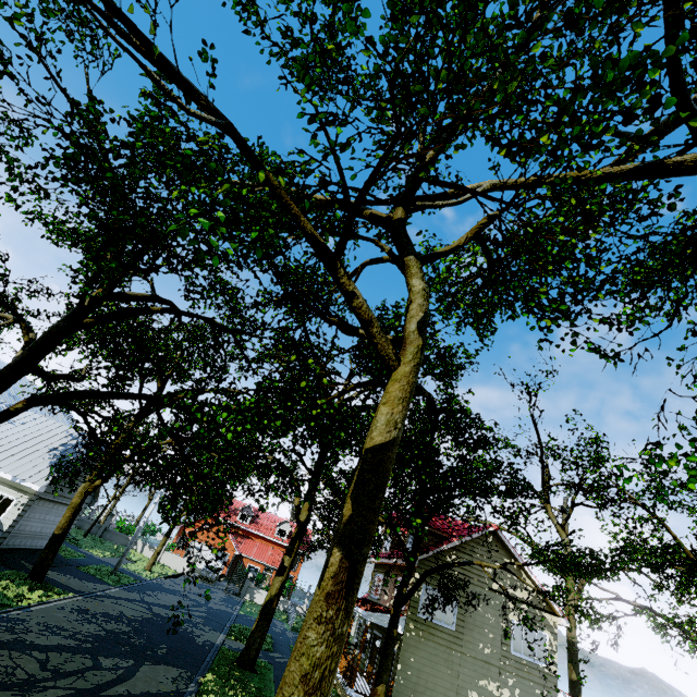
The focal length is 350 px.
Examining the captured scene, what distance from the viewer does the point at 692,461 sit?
9.97m

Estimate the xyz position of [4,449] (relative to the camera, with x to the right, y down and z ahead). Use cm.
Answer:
(-1838, 539, 1864)

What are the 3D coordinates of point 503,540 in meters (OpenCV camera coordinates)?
(8.82, 10.92, 19.80)

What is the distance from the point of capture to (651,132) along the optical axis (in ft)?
41.6

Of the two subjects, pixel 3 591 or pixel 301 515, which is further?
pixel 301 515

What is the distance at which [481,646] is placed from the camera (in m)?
17.3

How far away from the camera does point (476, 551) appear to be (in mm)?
19438

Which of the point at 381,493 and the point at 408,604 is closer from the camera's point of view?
the point at 381,493

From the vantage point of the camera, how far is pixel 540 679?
56.1 feet

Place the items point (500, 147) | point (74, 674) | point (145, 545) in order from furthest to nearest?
point (145, 545) → point (74, 674) → point (500, 147)

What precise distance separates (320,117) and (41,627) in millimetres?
18453

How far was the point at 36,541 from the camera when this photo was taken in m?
19.3

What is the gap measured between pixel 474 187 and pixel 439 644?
20.4 metres

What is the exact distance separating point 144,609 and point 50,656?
980 cm

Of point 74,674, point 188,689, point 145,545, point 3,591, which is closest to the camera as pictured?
point 74,674

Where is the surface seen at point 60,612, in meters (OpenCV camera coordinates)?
(-11.34, 10.40, 13.72)

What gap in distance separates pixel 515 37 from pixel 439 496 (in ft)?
55.8

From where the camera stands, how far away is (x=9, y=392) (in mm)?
24750

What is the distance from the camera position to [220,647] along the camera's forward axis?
17406mm

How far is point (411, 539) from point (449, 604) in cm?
413

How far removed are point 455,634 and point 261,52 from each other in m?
25.3

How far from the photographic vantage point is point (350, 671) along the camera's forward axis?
55.1 ft
